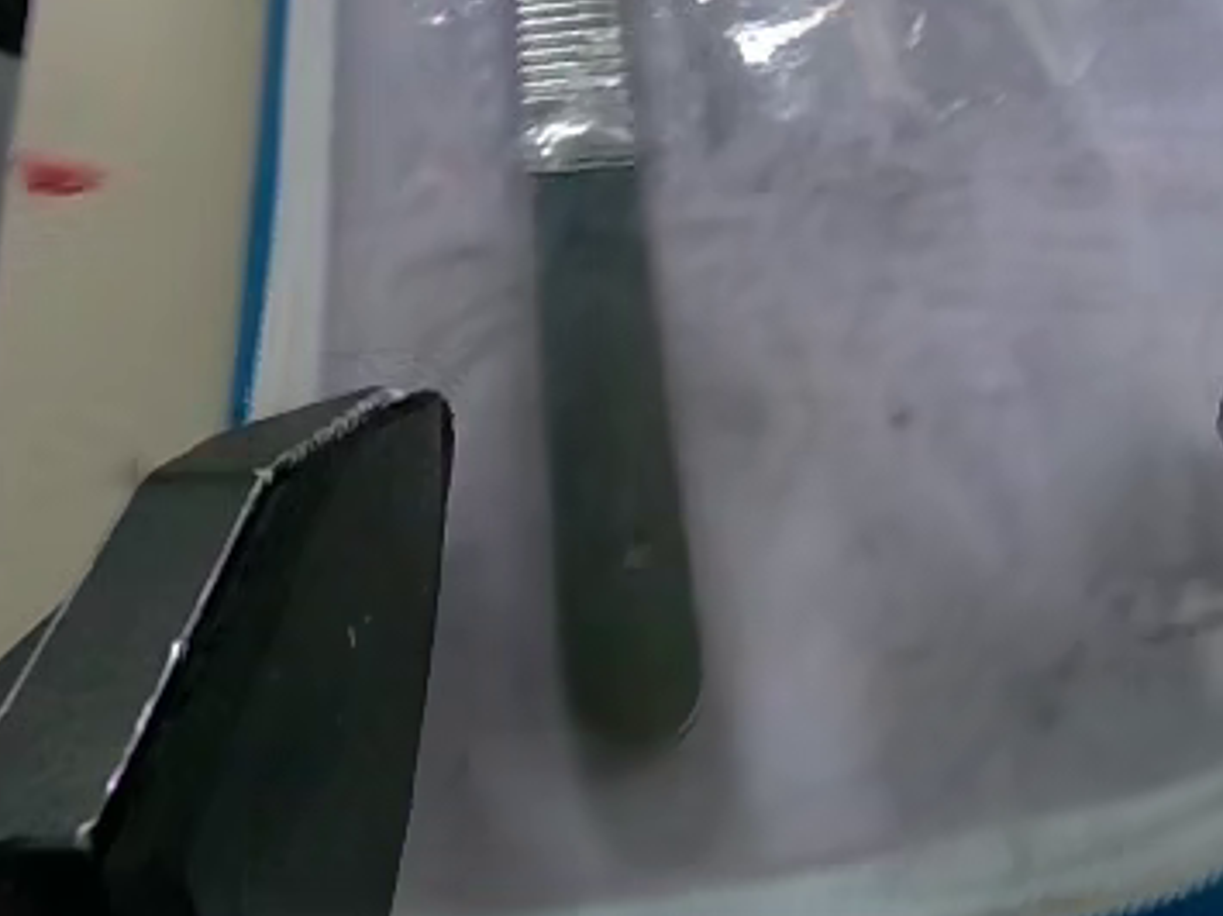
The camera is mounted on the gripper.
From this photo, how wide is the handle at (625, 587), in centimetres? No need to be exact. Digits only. 1
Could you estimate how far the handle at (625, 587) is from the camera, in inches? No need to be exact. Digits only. 4
